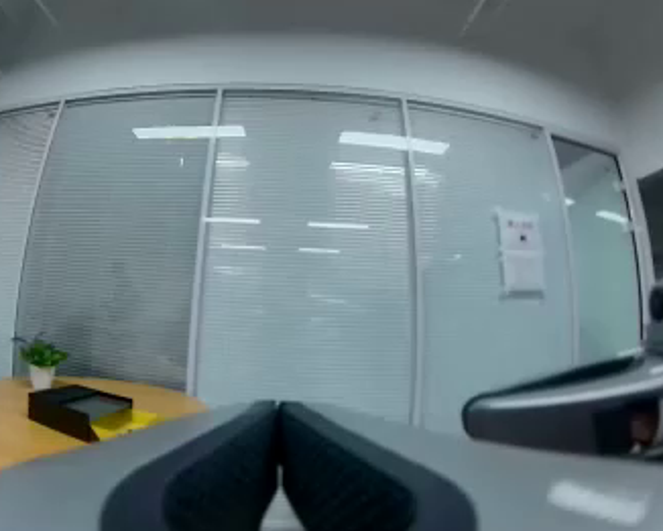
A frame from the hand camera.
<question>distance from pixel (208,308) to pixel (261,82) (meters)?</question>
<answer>1.369</answer>
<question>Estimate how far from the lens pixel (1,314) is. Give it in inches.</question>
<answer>45.2</answer>
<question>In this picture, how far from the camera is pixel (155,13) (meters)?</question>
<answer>1.613</answer>
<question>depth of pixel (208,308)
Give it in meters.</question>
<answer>1.415</answer>
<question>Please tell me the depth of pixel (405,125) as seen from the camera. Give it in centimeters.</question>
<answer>178.4</answer>
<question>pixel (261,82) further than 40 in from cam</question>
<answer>yes</answer>
